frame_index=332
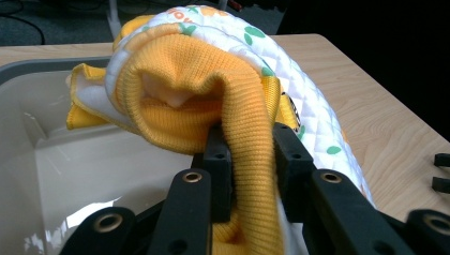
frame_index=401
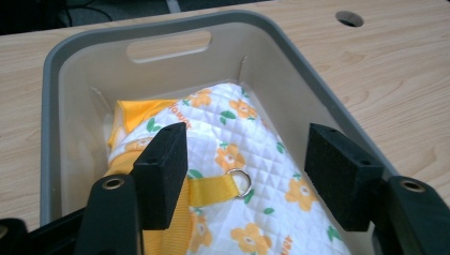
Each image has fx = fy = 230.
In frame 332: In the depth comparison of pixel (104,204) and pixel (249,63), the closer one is pixel (249,63).
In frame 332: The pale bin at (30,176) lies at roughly 0.208 m from the camera.
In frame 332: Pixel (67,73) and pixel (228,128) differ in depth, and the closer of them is pixel (228,128).
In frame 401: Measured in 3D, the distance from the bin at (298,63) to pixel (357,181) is 0.148 m.
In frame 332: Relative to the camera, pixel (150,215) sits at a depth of 0.068 m.
